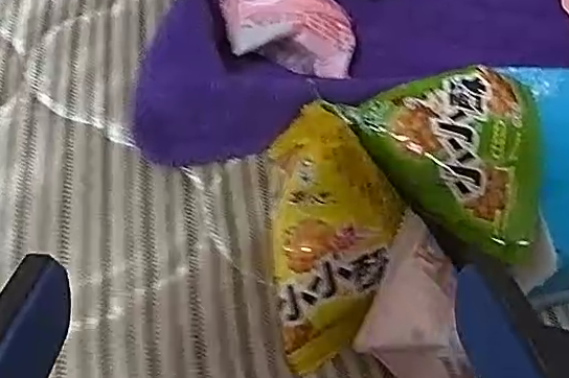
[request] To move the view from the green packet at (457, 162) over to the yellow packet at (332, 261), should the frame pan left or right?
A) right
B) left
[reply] B
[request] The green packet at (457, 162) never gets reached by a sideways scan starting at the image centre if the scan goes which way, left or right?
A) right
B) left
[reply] B
